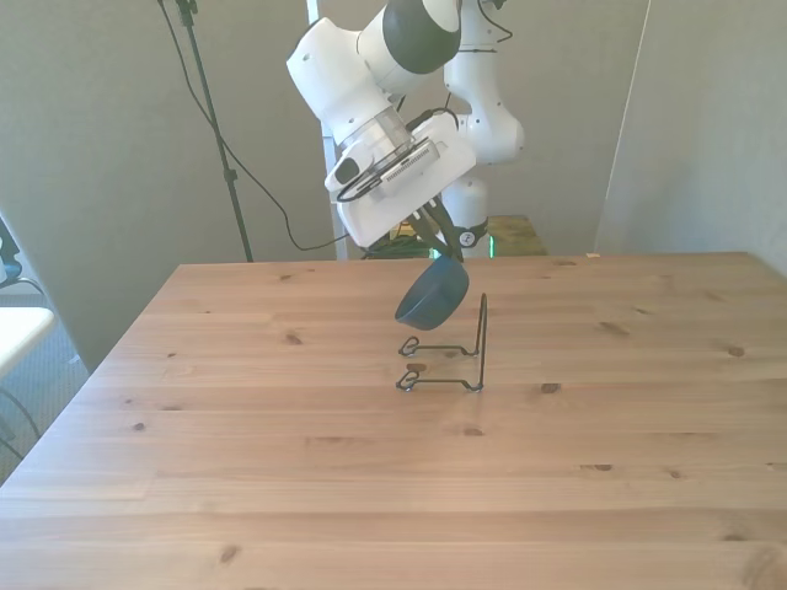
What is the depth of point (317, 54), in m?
0.559
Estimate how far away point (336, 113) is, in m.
0.585
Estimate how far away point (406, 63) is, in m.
0.580
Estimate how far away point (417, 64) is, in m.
0.578
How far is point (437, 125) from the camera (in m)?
0.627
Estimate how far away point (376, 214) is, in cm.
63.0
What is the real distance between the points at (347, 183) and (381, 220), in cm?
6.7
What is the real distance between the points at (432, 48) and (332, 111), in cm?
13.7
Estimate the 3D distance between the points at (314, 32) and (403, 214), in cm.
23.8
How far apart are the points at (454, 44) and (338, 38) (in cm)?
13.8
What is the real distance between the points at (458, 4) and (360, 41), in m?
0.128
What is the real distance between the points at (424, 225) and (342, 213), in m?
0.115
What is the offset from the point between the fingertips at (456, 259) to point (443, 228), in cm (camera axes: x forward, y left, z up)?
-2.4, 2.2, 4.2
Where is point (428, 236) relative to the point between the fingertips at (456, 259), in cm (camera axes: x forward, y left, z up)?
-2.6, 4.2, 3.0
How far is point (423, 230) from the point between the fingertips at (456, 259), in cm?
6.8
